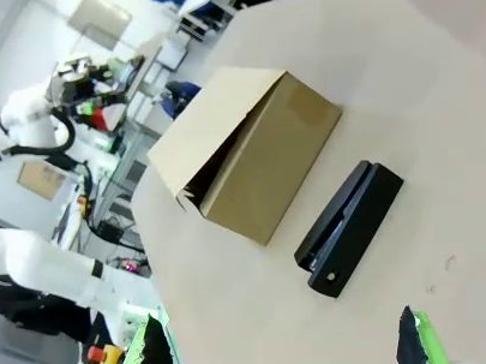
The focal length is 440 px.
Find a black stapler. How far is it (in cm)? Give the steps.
Position in the image: (347, 225)
Opposite edges: (310, 286), (382, 165)
Size in the image = sqrt((382 - 310)^2 + (286 - 165)^2) = 141 px
Real size: about 11.9 cm
Depth = focal length * real size / size in the image = 440 * 11.9 / 141 = 37.1 cm
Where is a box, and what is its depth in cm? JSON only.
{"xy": [244, 154], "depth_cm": 46.8}
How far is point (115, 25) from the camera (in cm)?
542.4
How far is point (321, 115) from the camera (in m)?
0.491
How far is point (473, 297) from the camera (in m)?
0.271
